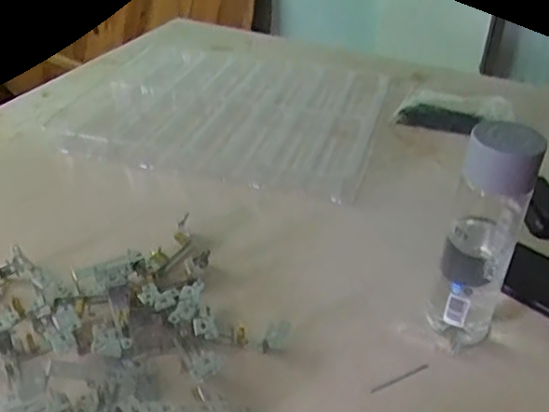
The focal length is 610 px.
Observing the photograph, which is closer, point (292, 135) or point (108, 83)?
point (292, 135)

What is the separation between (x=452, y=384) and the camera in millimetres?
521

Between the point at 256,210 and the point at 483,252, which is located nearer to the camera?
the point at 483,252

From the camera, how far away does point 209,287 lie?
621 millimetres

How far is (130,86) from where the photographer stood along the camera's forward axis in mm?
959

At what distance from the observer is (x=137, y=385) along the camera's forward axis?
0.491 metres

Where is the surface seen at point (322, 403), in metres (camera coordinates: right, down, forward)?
(0.040, 0.163, 0.502)

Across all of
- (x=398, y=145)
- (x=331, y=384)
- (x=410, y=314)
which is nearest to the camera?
(x=331, y=384)

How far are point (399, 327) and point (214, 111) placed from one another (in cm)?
45.4

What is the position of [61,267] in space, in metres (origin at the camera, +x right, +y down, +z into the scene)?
(-0.219, 0.064, 0.626)

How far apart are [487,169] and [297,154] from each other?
1.215 ft

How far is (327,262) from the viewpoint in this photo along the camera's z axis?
61.1 cm

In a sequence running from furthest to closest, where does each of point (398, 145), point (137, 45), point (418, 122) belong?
point (137, 45) > point (418, 122) > point (398, 145)

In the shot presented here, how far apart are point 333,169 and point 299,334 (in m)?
0.291

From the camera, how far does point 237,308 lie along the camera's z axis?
0.583 m

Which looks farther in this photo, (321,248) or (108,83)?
(108,83)

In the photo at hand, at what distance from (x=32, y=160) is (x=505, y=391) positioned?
615 mm

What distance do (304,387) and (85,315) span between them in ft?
0.688

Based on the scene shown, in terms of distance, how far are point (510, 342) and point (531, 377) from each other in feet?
0.141

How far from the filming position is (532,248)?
2.233 feet

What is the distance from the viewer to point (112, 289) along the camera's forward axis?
0.545 meters

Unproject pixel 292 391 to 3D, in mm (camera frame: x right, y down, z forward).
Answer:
(15, 156, 508)

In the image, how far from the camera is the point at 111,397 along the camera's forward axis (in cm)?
49.1
